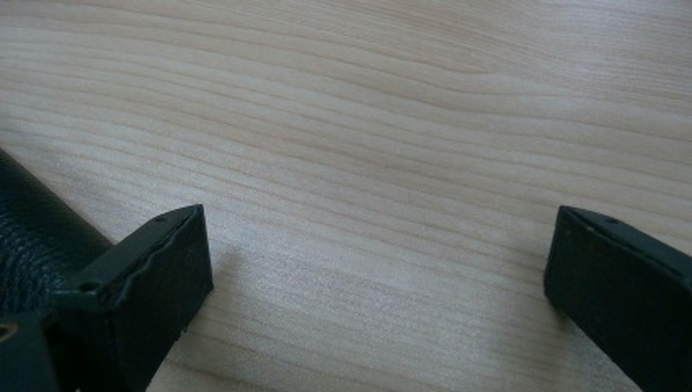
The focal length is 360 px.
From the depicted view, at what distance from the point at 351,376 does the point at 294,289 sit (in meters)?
0.03

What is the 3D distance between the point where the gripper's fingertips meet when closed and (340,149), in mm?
24

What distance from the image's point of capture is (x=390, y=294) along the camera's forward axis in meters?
0.09

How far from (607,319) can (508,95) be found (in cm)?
8.3

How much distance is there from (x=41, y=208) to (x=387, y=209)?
0.09 m

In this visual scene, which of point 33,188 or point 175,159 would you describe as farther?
point 175,159

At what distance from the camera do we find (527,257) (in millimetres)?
99

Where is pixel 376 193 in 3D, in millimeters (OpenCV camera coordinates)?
(9, -1, 108)

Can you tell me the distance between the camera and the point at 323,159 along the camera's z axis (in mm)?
114

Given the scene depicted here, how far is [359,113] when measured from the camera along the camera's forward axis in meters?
0.12

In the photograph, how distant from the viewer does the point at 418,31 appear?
0.461 feet

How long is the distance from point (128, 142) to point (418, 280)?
0.10 metres

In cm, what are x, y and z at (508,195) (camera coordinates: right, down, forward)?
(4.9, 0.0, 10.7)

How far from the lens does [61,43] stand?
139 millimetres

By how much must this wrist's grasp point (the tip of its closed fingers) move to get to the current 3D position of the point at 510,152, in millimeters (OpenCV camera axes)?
(44, -20, 2)

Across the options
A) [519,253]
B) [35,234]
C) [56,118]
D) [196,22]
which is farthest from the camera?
[196,22]

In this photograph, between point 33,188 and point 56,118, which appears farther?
point 56,118

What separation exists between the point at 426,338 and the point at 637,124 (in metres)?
0.10

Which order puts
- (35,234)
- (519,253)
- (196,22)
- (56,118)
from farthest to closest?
(196,22), (56,118), (519,253), (35,234)

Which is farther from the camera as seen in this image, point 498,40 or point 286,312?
point 498,40

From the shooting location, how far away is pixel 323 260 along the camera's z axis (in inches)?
3.87

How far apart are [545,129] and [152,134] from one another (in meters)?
0.13

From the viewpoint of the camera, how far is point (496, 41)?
0.452 ft

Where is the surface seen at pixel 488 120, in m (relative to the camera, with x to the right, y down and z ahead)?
(0.049, -0.026, 0.120)

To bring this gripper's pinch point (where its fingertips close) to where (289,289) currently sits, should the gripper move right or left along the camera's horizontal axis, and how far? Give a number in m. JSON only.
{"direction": "left", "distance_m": 0.024}

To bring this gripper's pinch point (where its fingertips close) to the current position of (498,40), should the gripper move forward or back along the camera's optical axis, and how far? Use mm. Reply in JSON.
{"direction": "forward", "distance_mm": 26}

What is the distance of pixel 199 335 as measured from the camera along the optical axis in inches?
3.53
